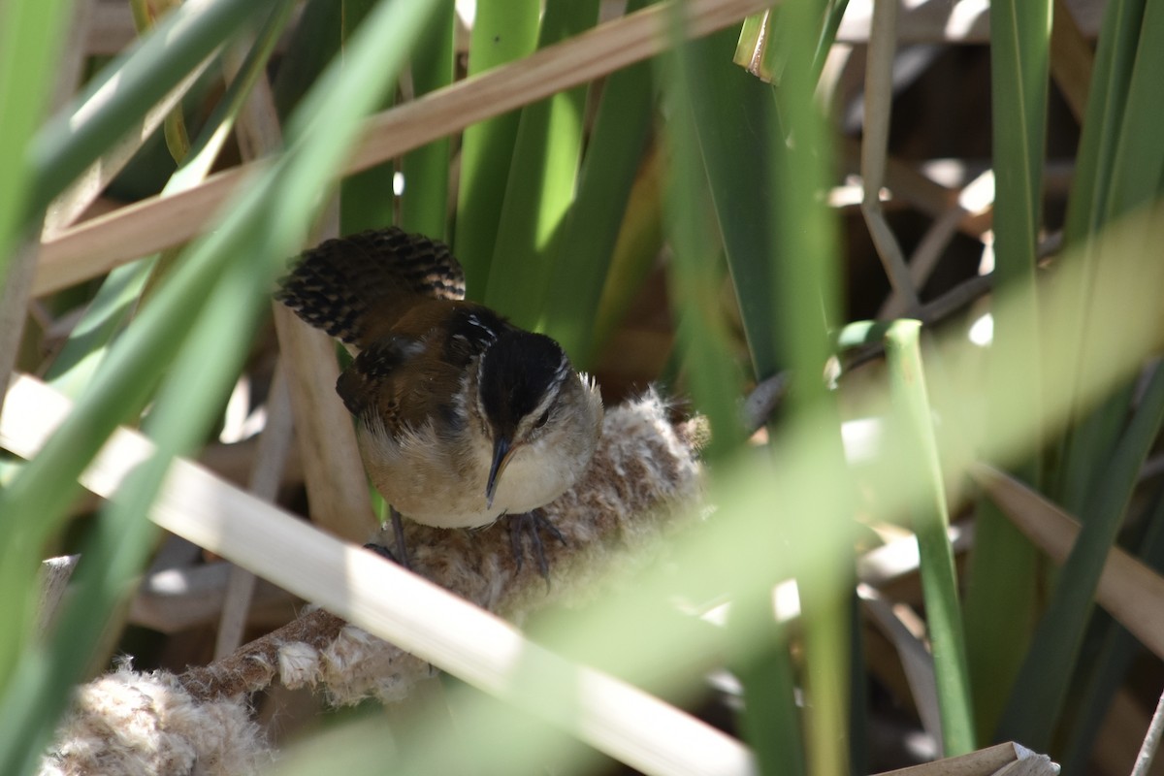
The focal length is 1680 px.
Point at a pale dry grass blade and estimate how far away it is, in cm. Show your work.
Location: (310, 376)
Endpoints: (237, 54), (348, 538)
Span in the image = √((348 - 237)² + (538 - 54)²) = 497 px
Real span ≈ 12.2 cm
Depth = focal length × real span / span in the image = 1680 × 12.2 / 497 = 41.2 cm
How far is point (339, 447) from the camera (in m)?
0.416
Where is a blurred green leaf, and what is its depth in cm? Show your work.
Location: (930, 536)
Endpoints: (902, 320), (961, 753)
Span in the image = √((961 - 902)² + (753 - 320)²) = 437 px
Real span ≈ 8.5 cm
Depth = focal length × real span / span in the image = 1680 × 8.5 / 437 = 32.7 cm
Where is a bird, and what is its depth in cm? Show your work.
Location: (446, 388)
Endpoints: (327, 241), (561, 537)
Span in the image = √((561 - 327)² + (537 - 241)²) = 377 px
Real span ≈ 9.1 cm
Depth = focal length × real span / span in the image = 1680 × 9.1 / 377 = 40.6 cm
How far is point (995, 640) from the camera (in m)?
0.380
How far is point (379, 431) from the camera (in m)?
0.406
